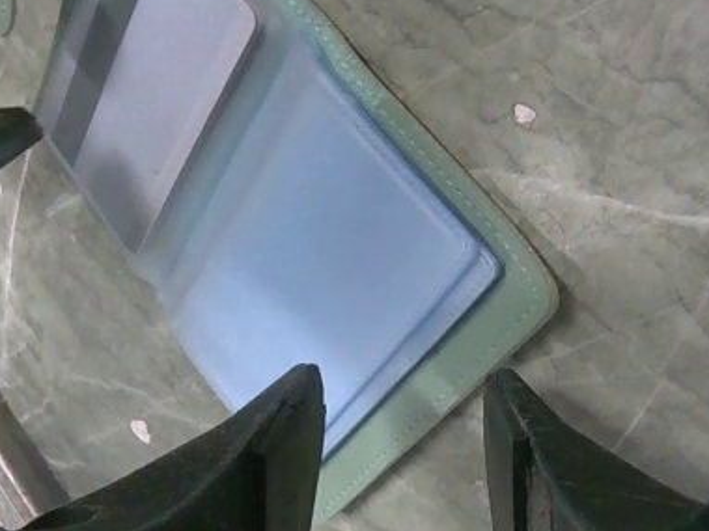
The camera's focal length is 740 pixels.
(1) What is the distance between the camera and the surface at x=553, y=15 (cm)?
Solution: The depth is 13.3 centimetres.
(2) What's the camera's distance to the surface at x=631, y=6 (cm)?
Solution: It's roughly 12.4 centimetres from the lens.
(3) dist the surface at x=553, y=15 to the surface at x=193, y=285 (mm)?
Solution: They're about 131 millimetres apart.
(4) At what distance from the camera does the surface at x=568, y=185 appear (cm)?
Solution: About 13.9 centimetres from the camera.
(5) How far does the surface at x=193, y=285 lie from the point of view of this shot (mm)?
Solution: Maybe 219 millimetres.
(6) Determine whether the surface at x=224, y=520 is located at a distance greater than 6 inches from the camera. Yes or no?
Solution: No.
